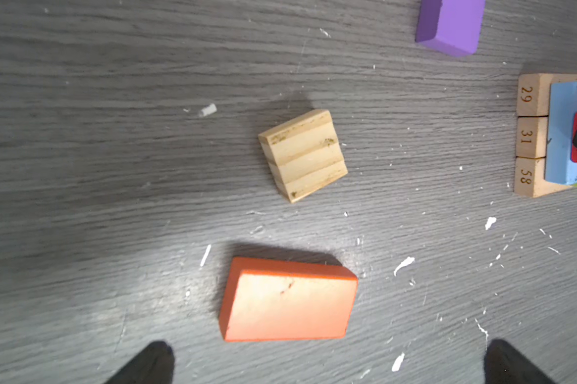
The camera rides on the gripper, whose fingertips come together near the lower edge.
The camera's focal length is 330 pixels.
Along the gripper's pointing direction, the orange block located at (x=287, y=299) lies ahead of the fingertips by 0.047 meters.
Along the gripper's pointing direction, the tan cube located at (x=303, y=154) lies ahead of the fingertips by 0.068 meters.
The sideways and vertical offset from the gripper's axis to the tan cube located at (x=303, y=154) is 0.007 meters to the left and 0.031 meters up.
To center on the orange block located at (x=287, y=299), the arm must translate left.
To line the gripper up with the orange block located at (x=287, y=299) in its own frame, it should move 0.015 meters to the left and 0.026 meters down.
